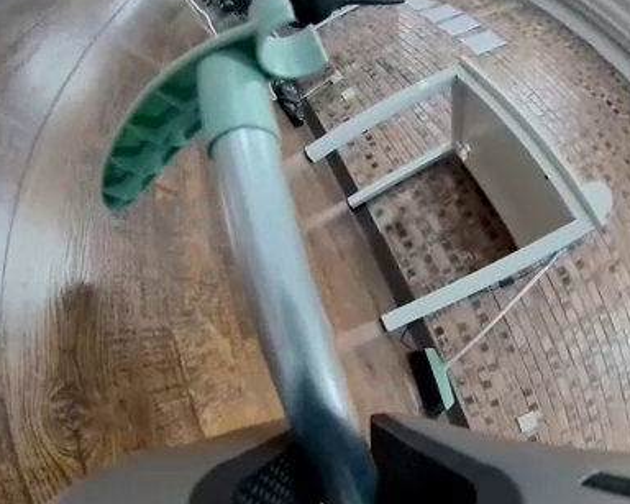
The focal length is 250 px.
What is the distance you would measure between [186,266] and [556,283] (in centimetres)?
146.0

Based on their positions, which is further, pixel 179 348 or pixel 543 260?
pixel 543 260

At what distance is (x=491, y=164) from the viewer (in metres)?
0.960

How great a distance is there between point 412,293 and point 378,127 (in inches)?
41.46

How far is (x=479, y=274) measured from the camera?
23.55 inches

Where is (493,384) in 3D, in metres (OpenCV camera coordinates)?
(0.864, 0.624, 0.909)

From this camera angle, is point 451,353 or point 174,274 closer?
point 174,274

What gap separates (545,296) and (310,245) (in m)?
1.221

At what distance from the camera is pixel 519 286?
0.970 metres

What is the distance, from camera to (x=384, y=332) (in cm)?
65.8

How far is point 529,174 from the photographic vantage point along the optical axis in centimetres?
69.5

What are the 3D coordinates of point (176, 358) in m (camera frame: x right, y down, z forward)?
(-0.091, 0.066, 0.139)

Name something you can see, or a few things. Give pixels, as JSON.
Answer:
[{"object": "green pan", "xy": [168, 125]}, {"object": "handle", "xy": [273, 255]}]

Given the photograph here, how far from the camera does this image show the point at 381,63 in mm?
1597

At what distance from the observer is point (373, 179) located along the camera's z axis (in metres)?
1.424

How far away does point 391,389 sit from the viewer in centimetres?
44.4

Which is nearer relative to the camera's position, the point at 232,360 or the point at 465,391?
the point at 232,360

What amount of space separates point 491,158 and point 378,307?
84.9 cm
